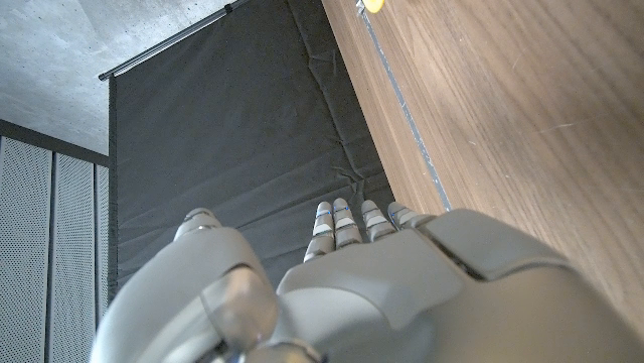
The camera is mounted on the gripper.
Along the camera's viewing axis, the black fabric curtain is seventy-one centimetres out.
